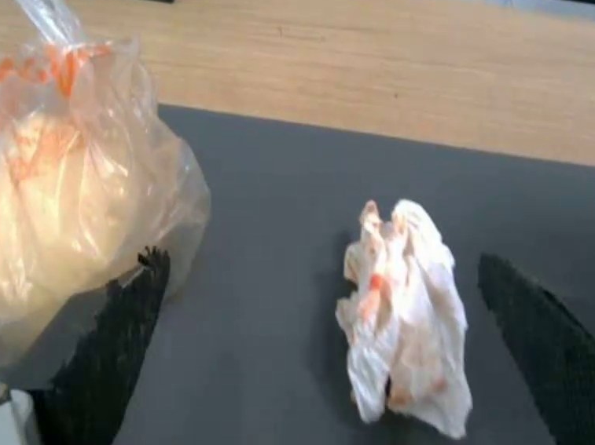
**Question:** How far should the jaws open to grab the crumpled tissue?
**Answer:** About 1.8 in

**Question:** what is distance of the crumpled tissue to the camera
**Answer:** About 4.7 in

